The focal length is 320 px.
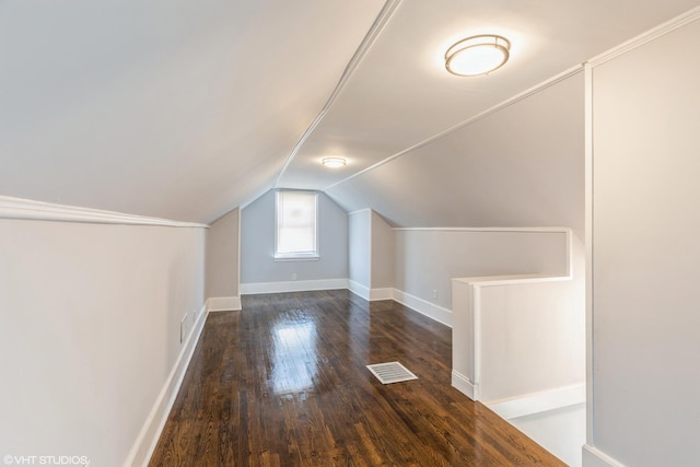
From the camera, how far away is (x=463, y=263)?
4.06 meters

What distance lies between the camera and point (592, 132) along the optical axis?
166cm

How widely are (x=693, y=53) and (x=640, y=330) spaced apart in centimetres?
118

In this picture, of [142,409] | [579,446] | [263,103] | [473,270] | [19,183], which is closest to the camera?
[19,183]

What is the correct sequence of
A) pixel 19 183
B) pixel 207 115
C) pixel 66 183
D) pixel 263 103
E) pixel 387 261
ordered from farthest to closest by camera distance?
pixel 387 261, pixel 263 103, pixel 207 115, pixel 66 183, pixel 19 183

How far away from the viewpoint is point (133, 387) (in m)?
1.58

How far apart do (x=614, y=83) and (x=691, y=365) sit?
4.21 feet

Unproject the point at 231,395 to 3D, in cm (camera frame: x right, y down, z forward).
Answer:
(-92, 125, 250)

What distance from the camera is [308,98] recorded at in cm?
188

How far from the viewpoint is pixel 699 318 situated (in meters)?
1.28

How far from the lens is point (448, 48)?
4.93ft

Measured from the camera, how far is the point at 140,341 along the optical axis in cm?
167

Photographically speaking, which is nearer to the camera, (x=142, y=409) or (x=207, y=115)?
(x=207, y=115)

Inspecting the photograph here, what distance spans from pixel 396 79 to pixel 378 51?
299mm

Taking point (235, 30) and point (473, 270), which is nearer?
point (235, 30)

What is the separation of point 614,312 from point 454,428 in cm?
120

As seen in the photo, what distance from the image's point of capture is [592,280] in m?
1.69

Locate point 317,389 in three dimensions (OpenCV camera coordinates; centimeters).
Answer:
(-26, 126, 260)

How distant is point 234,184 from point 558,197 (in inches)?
105

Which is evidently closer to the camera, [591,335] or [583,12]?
[583,12]

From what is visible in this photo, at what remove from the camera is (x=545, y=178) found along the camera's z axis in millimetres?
2344

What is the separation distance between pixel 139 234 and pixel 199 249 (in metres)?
2.50

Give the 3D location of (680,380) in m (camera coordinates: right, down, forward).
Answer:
(1.37, 0.61, 1.34)
